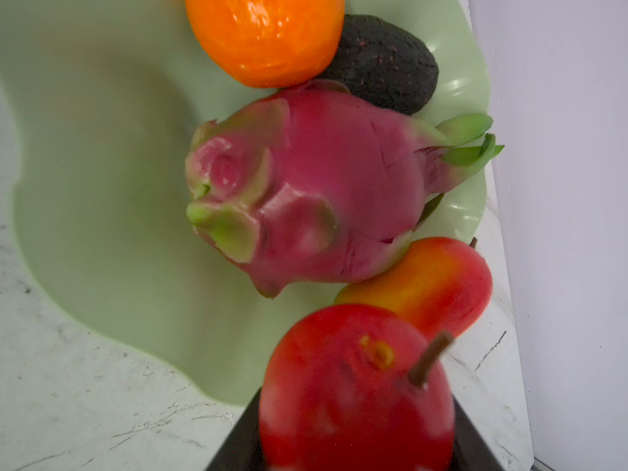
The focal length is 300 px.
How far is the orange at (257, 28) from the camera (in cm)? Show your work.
Physical size ≈ 5.3 cm
Edge pixels: (192, 28), (341, 28)
Size in the image = 341 - 192 = 149 px
Depth = focal length * physical size / size in the image = 300 * 5.3 / 149 = 10.7 cm
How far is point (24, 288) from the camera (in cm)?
12.5
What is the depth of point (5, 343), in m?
0.123
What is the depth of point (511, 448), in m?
0.432
